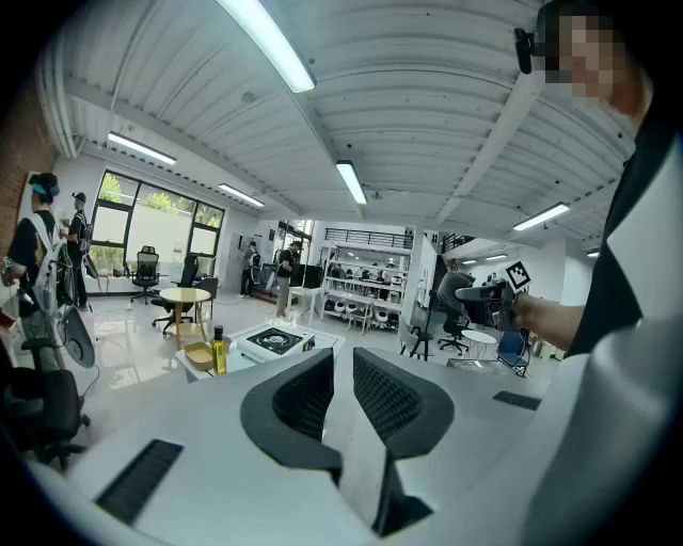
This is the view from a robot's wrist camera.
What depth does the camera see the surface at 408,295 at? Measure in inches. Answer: 157.8 in
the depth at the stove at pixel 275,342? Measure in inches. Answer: 30.9 in
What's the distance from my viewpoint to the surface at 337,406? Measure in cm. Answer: 142.1 cm
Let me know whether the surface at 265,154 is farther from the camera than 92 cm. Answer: Yes
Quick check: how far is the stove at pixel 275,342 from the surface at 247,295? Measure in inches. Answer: 184.0 in
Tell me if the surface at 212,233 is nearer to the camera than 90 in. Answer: No
